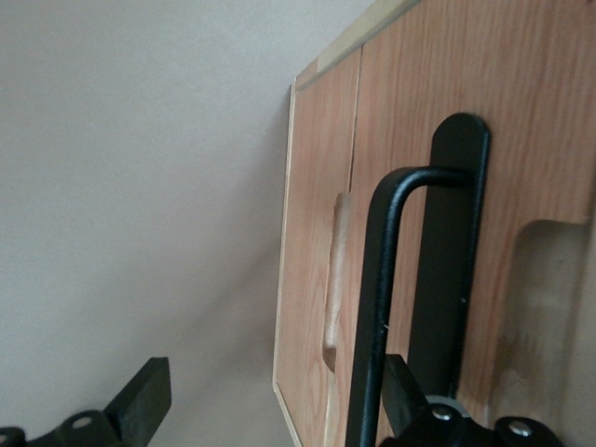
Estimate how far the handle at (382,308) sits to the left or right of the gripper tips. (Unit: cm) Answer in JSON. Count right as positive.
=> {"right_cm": 4.0}
